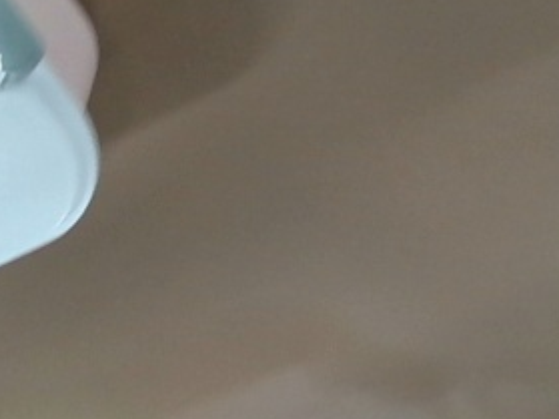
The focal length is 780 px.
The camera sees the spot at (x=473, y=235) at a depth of 24 in.
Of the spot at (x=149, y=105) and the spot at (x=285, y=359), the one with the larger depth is the spot at (x=285, y=359).
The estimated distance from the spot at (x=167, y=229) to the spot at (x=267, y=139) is 5 in.
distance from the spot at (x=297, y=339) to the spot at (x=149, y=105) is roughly 10 in
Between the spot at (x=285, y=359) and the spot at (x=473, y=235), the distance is 8 in.
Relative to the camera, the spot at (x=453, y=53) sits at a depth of 20 in.
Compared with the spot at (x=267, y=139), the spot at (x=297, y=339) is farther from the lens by 5 in.
